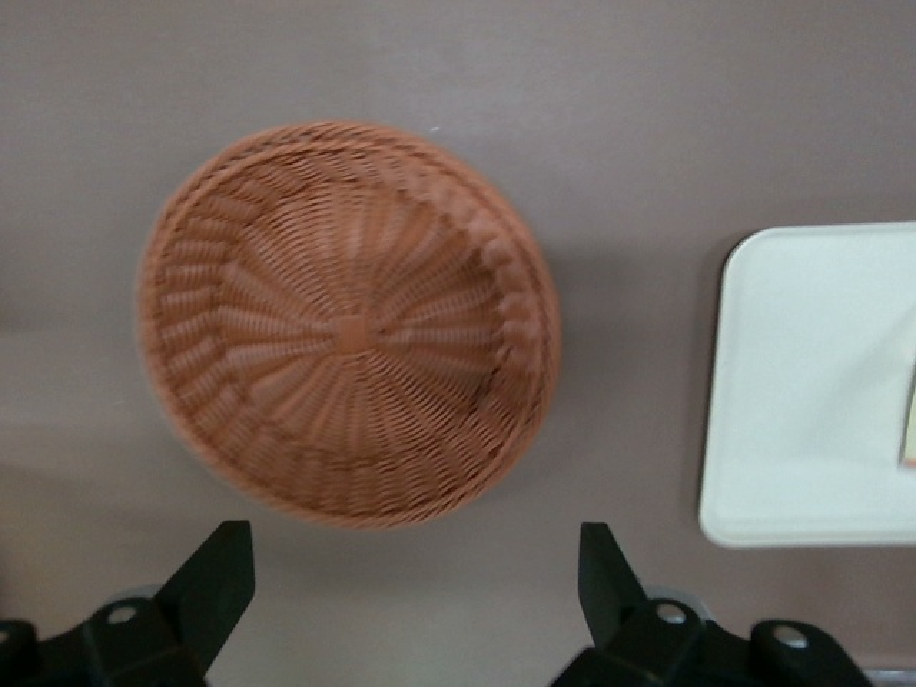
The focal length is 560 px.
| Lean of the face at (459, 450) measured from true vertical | 39 deg |
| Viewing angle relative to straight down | 18 deg |
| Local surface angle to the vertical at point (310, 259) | 86 deg |
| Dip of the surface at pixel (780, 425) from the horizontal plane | 0 deg |
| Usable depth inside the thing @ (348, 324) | 50 mm |
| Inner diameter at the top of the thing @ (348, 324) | 274 mm |
